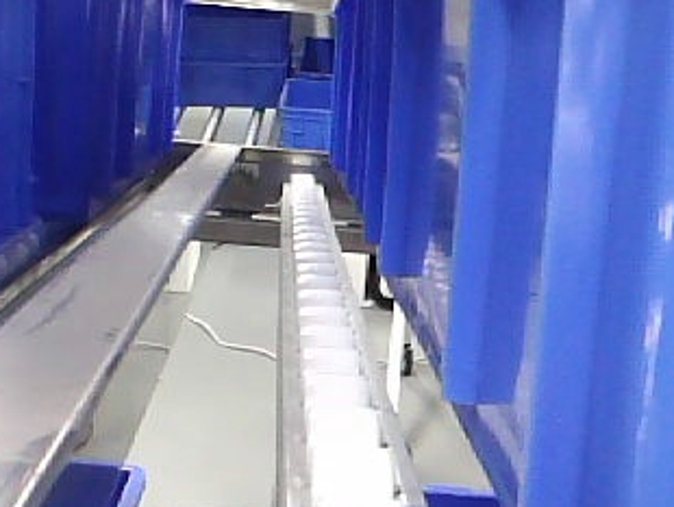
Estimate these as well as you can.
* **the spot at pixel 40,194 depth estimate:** 600 mm
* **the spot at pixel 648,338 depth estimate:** 193 mm
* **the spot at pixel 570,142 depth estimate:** 205 mm
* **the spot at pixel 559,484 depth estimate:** 220 mm
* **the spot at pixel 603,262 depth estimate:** 209 mm
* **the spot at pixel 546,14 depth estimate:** 236 mm
